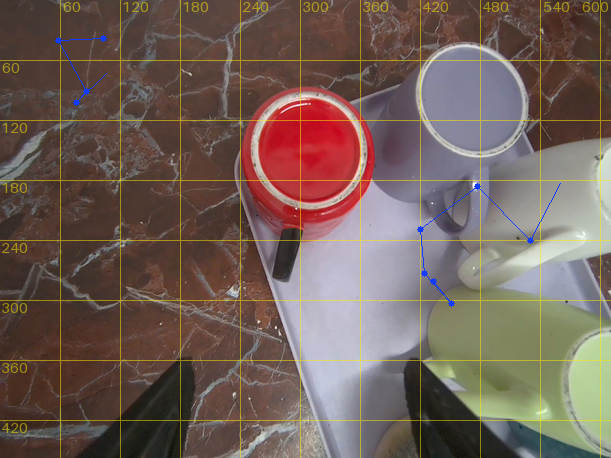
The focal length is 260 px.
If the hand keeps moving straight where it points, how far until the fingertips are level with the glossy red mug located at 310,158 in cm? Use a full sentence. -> For the fingertips to be even with the glossy red mug located at 310,158, the arm must advance 9.4 cm.
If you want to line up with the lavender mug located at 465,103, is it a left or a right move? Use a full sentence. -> To bring the tool in line with the lavender mug located at 465,103, nudge it right.
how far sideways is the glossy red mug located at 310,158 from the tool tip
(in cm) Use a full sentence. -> The left/right displacement of the glossy red mug located at 310,158 relative to the tool tip is 0.7 cm to the right.
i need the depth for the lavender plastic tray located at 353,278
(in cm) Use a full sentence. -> Relative to the camera, the lavender plastic tray located at 353,278 sits at a depth of 23.0 cm.
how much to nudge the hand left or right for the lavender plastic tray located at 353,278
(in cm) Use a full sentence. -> To be in line with the lavender plastic tray located at 353,278, the fingertips should slide 4.8 cm to the right.
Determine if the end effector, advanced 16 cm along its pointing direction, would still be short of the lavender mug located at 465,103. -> no
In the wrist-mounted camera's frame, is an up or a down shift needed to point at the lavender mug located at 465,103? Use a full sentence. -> As shown by the wrist cam, the gripper reaches the lavender mug located at 465,103 in aim by moving up.
